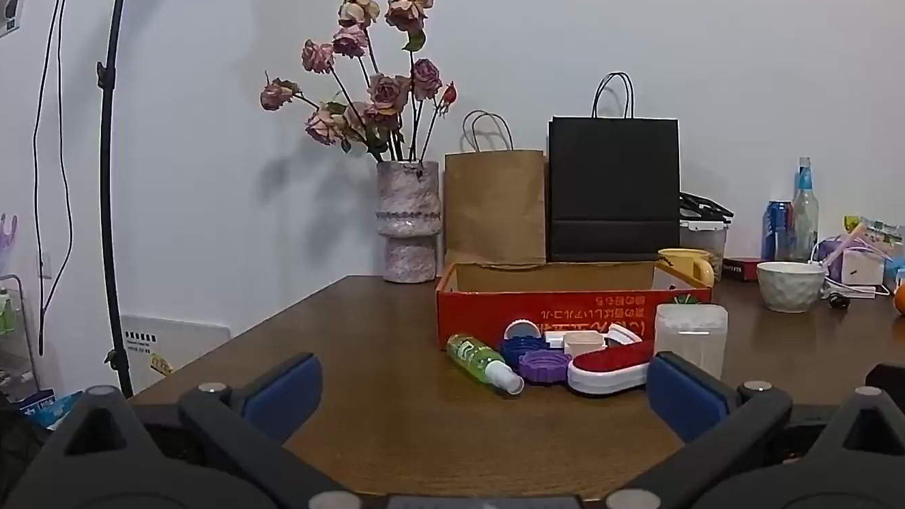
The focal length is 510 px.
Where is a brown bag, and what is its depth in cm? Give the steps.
Position in the image: (493, 212)
Edge pixels: (443, 187), (544, 187)
Size in the image = 544 - 443 = 101 px
True size ≈ 20.8 cm
Distance = focal length * true size / size in the image = 510 * 20.8 / 101 = 105.0 cm
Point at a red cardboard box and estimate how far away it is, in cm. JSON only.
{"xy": [556, 314], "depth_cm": 56.9}
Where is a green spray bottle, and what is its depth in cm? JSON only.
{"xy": [481, 361], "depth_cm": 47.7}
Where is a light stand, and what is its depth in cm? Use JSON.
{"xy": [106, 116], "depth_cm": 78.1}
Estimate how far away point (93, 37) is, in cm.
112.2
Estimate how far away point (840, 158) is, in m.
1.00
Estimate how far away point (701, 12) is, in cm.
100.3
